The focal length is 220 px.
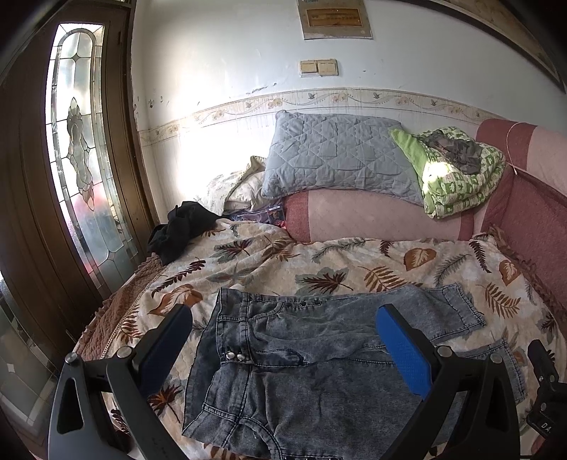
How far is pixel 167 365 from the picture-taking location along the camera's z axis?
0.077 metres

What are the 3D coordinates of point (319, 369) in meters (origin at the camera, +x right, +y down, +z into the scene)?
(0.063, 0.217, 0.327)

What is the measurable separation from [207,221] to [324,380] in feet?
2.397

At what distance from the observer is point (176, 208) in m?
0.833

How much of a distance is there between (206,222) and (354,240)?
0.580 m

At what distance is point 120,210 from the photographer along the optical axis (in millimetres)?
925

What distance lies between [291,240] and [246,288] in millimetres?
320

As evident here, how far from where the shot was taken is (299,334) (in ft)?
1.252

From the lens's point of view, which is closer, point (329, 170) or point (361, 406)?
point (361, 406)

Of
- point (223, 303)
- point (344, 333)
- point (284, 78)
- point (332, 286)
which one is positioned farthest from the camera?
point (284, 78)

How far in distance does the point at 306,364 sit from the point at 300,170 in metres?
0.606

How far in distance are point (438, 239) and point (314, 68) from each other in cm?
90.4

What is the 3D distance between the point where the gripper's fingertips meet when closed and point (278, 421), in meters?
0.248

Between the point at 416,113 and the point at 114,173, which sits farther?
the point at 114,173

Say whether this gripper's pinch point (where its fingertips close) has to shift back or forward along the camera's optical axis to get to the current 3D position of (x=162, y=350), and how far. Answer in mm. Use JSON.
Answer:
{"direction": "back", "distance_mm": 55}

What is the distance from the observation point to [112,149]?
804 millimetres

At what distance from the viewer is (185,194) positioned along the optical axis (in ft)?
3.836

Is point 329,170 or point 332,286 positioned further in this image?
point 329,170

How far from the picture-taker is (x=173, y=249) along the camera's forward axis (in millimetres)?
731

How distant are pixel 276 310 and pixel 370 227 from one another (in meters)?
0.476

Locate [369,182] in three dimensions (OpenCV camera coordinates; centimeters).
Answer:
(29.9, -21.0, 68.9)

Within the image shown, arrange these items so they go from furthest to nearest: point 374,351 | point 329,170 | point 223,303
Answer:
point 329,170 > point 223,303 > point 374,351

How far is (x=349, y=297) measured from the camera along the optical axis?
492 millimetres

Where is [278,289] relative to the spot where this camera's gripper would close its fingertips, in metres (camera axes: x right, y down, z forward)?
(-0.010, 0.087, 0.432)

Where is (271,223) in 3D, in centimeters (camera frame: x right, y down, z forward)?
(-4.1, -7.9, 83.1)

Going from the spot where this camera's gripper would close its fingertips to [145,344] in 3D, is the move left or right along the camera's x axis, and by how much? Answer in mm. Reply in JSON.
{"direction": "left", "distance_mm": 58}

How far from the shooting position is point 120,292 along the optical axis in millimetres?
535
